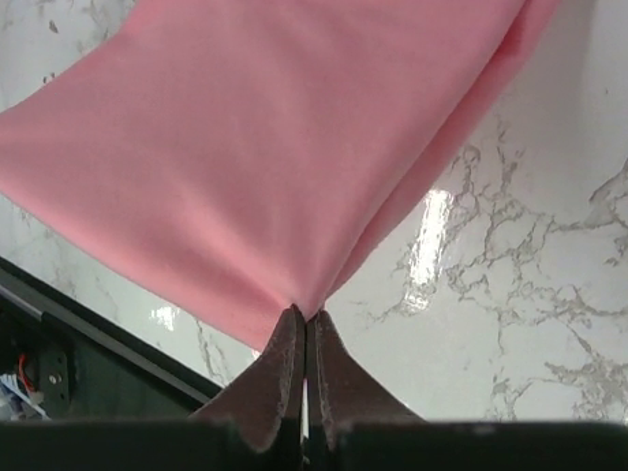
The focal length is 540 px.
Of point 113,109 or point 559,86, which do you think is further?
point 113,109

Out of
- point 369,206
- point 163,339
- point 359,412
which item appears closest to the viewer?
point 359,412

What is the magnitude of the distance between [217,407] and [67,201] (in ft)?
0.51

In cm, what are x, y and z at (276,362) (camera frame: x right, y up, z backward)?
(-0.7, -2.5, -10.3)

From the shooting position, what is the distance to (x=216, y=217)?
0.582 feet

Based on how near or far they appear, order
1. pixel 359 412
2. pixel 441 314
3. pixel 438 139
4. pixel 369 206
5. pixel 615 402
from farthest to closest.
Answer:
1. pixel 441 314
2. pixel 615 402
3. pixel 438 139
4. pixel 369 206
5. pixel 359 412

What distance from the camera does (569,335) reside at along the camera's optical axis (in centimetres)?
22.8

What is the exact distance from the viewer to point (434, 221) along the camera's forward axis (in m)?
0.25

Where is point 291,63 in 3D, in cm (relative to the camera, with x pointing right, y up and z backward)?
(-0.9, 7.0, -21.8)

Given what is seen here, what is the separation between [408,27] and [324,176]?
0.07m

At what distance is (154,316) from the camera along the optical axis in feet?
1.29

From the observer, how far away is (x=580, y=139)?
0.21 meters

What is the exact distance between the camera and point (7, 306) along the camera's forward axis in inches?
20.12

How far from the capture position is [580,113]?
20.6 centimetres

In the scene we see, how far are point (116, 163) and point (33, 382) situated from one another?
399 mm

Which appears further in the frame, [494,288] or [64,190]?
[494,288]

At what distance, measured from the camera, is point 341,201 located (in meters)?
0.17

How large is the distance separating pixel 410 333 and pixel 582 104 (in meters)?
0.13

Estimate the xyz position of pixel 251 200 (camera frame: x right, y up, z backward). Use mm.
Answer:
(-21, 12, -179)

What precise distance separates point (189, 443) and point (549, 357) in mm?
235

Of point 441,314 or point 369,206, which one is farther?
point 441,314

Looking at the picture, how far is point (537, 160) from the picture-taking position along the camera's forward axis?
219 mm

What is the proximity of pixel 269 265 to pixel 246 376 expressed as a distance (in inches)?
2.48
